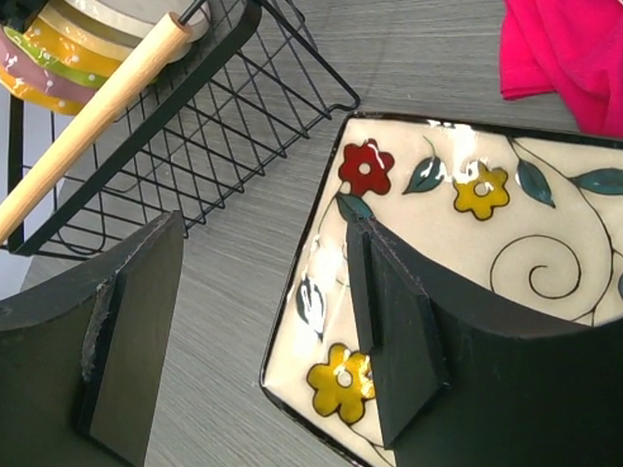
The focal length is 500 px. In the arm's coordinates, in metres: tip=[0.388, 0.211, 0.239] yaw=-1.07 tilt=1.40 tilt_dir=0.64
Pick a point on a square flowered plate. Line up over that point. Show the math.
Square flowered plate: pixel (557, 220)
Spot straight below the gripper: (497, 329)
Offset right in the image ≈ 0.054 m
Offset up in the image ≈ 0.043 m
Image right, in the arm's axes = (cos(yaw), sin(yaw)) = (cos(-1.07), sin(-1.07)) = (0.480, -0.877)
Image up, in the arm's axes = (-sin(yaw), cos(yaw)) = (0.877, 0.480)
Move = offset right * image right + offset up * image up = 0.054 * (0.480, -0.877) + 0.043 * (0.877, 0.480) = (0.064, -0.027) m
New position = tip + move = (0.388, 0.211) + (0.064, -0.027) = (0.452, 0.184) m
Distance to move = sqrt(0.064^2 + (-0.027)^2) = 0.069 m
Lined up to begin with (within 0.02 m)? 0.069 >= 0.02, so no
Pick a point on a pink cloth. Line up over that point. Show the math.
Pink cloth: pixel (574, 43)
Spot straight below the gripper: (497, 329)
Offset right in the image ≈ 0.088 m
Offset up in the image ≈ 0.157 m
Image right, in the arm's axes = (cos(yaw), sin(yaw)) = (cos(-1.07), sin(-1.07)) = (0.480, -0.877)
Image up, in the arm's axes = (-sin(yaw), cos(yaw)) = (0.877, 0.480)
Move = offset right * image right + offset up * image up = 0.088 * (0.480, -0.877) + 0.157 * (0.877, 0.480) = (0.180, -0.002) m
New position = tip + move = (0.388, 0.211) + (0.180, -0.002) = (0.568, 0.209) m
Distance to move = sqrt(0.180^2 + (-0.002)^2) = 0.180 m
Lined up to begin with (within 0.02 m)? 0.180 >= 0.02, so no
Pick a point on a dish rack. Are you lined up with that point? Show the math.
Dish rack: pixel (226, 109)
Spot straight below the gripper: (497, 329)
Offset right in the image ≈ -0.229 m
Offset up in the image ≈ 0.252 m
Image right, in the arm's axes = (cos(yaw), sin(yaw)) = (cos(-1.07), sin(-1.07)) = (0.480, -0.877)
Image up, in the arm's axes = (-sin(yaw), cos(yaw)) = (0.877, 0.480)
Move = offset right * image right + offset up * image up = -0.229 * (0.480, -0.877) + 0.252 * (0.877, 0.480) = (0.111, 0.322) m
New position = tip + move = (0.388, 0.211) + (0.111, 0.322) = (0.499, 0.533) m
Distance to move = sqrt(0.111^2 + 0.322^2) = 0.341 m
Lined up (within 0.02 m)? 0.341 >= 0.02, so no
